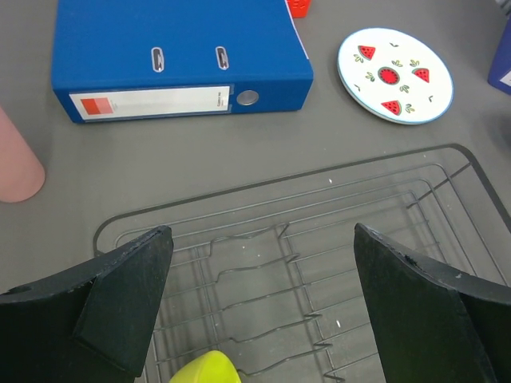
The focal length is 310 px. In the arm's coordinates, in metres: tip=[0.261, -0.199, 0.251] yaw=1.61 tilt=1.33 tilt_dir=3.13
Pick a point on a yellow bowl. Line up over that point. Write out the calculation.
Yellow bowl: at (211, 367)
Where the gripper would land: (226, 296)
Gap right in the picture ≈ -0.016 m
Gap up in the picture ≈ -0.065 m
Picture right, in the arm's axes = (cos(yaw), sin(yaw)) = (cos(1.61), sin(1.61)) = (-0.039, 0.999)
Picture up, in the arm's axes = (-sin(yaw), cos(yaw)) = (-0.999, -0.039)
Move = gap right × picture right + gap up × picture up = -0.016 × (-0.039, 0.999) + (-0.065) × (-0.999, -0.039) = (0.066, -0.013) m
Goal = tip + move = (0.261, -0.199) + (0.066, -0.013) = (0.327, -0.212) m
Length of the move = √(0.066² + (-0.013)²) = 0.067 m
Lined up to begin with (within 0.02 m)? 0.067 ≥ 0.02, so no
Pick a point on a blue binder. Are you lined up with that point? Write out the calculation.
Blue binder: at (133, 59)
Where the gripper would land: (226, 296)
Gap right in the picture ≈ -0.131 m
Gap up in the picture ≈ 0.260 m
Picture right, in the arm's axes = (cos(yaw), sin(yaw)) = (cos(1.61), sin(1.61)) = (-0.039, 0.999)
Picture up, in the arm's axes = (-sin(yaw), cos(yaw)) = (-0.999, -0.039)
Move = gap right × picture right + gap up × picture up = -0.131 × (-0.039, 0.999) + 0.260 × (-0.999, -0.039) = (-0.255, -0.141) m
Goal = tip + move = (0.261, -0.199) + (-0.255, -0.141) = (0.006, -0.340) m
Length of the move = √((-0.255)² + (-0.141)²) = 0.291 m
Lined up (within 0.02 m)? 0.291 ≥ 0.02, so no
